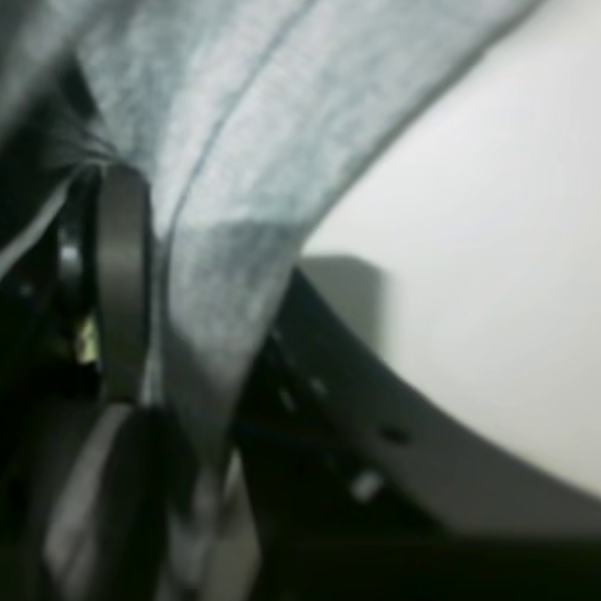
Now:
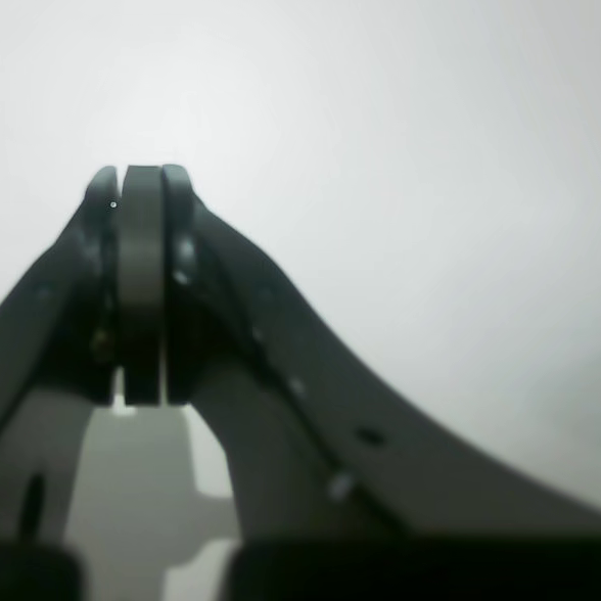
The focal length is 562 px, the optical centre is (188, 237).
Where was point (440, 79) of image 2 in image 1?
out of view
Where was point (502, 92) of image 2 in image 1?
out of view
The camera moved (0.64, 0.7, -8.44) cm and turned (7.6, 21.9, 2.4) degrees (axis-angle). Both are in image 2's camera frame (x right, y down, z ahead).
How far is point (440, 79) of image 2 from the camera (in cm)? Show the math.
In image 1: out of view, so can't triangulate
Estimated depth ≈ 19.4 cm
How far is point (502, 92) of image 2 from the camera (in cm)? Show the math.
In image 1: out of view, so can't triangulate
Estimated depth ≈ 19.5 cm
